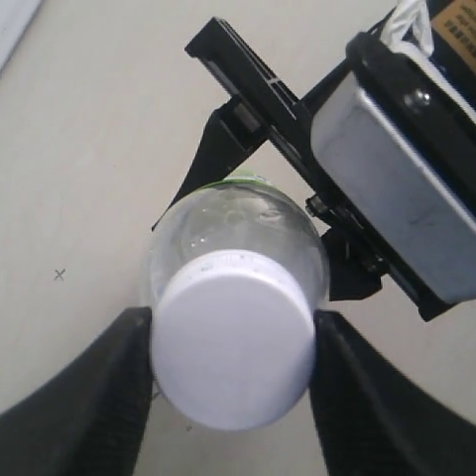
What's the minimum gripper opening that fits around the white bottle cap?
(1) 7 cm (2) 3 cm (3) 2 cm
2
